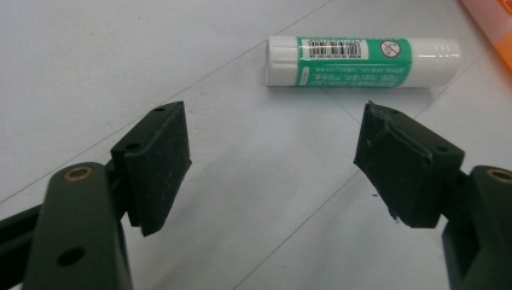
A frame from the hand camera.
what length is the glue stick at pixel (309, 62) Roughly 97 mm at its longest.
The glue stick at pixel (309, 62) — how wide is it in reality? Around 23 mm, I'd say.
